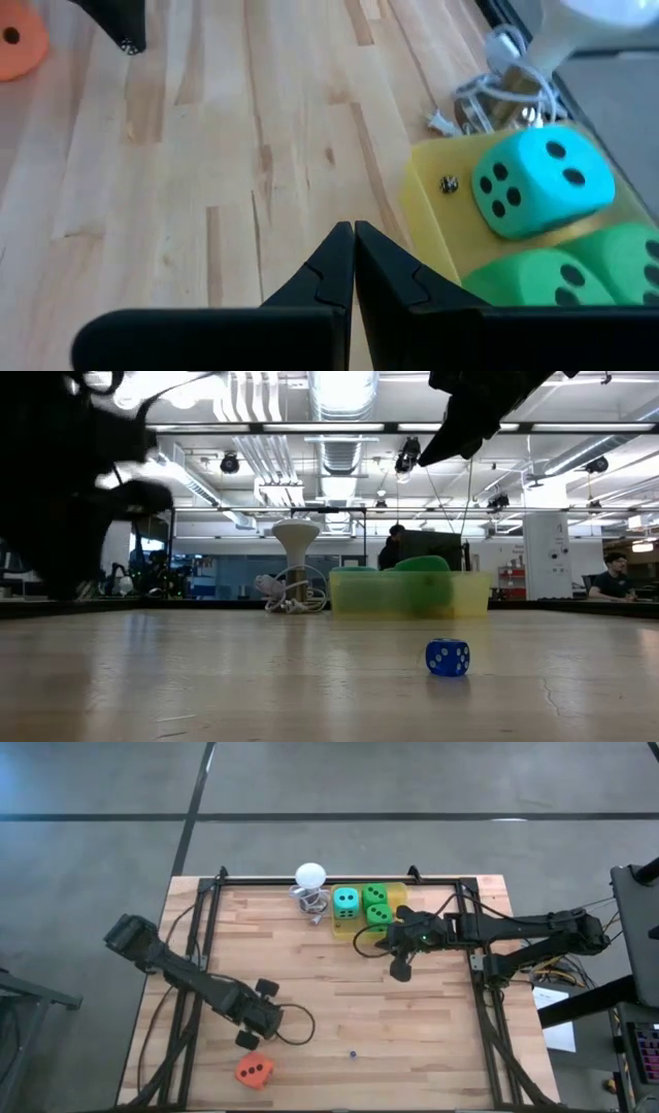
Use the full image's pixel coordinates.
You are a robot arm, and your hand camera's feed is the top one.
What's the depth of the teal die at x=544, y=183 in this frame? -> 265 millimeters.
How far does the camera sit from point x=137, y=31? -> 346 millimeters.
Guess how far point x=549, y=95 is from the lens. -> 318 millimeters.
